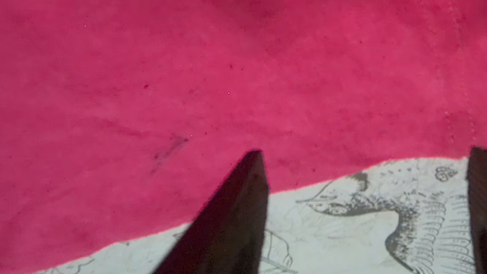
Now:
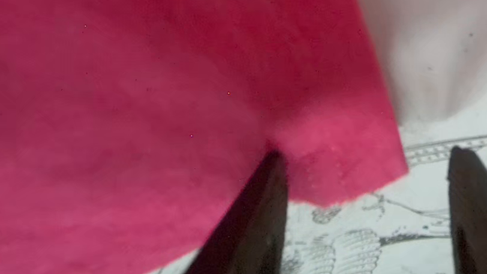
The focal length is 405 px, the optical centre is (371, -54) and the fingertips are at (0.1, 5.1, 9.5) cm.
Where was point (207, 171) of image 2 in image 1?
[377, 110]
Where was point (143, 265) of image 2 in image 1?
[322, 174]
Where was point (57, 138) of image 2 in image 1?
[303, 64]
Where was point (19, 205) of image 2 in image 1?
[267, 106]
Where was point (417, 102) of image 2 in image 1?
out of view
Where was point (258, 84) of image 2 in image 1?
[429, 49]
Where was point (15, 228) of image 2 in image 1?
[258, 123]
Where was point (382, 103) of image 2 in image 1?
out of view
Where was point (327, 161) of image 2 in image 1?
[463, 121]
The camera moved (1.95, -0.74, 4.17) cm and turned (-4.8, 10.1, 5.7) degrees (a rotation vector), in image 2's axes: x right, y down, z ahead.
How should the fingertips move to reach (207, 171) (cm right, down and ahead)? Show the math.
In image 1: (377, 110)
Lens distortion: small
Without the rotation = (377, 110) rotated by (4.8, -10.1, -5.7) degrees = (320, 75)
Disparity in x = 320 - 207 = 113 px
Pixels from centre = 320 - 371 = -51 px
Depth = (focal length * move right - pixels from centre * move ahead) / disparity = (405 * 1.95 - (-51) * 4.17) / 113 = (789.75 - (-212.67)) / 113 = 1002.42 / 113 = 8.9 cm
Right of the camera: about -3.6 cm
Down from the camera: about 4.6 cm
From the fingertips = (right, down, depth) - fingertips = (-3.6, 4.6, 8.9) - (0.1, 5.1, 9.5) = (-3.7, -0.5, -0.6) cm
If I closed now, would that point be between the fingertips? maybe
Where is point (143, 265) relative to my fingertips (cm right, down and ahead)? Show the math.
In image 1: (322, 174)
Lens distortion: small
Without the rotation = (322, 174) rotated by (4.8, -10.1, -5.7) degrees = (273, 145)
Disparity in x = 273 - 143 = 130 px
Pixels from centre = 273 - 371 = -98 px
Depth = (focal length * move right - pixels from centre * move ahead) / disparity = (405 * 1.95 - (-98) * 4.17) / 130 = (789.75 - (-408.66)) / 130 = 1198.41 / 130 = 9.2 cm
Right of the camera: about -5.2 cm
Down from the camera: about 6.8 cm
From the fingertips = (right, down, depth) - fingertips = (-5.2, 6.8, 9.2) - (0.1, 5.1, 9.5) = (-5.3, 1.7, -0.3) cm
If I closed now, would that point be between the fingertips? no
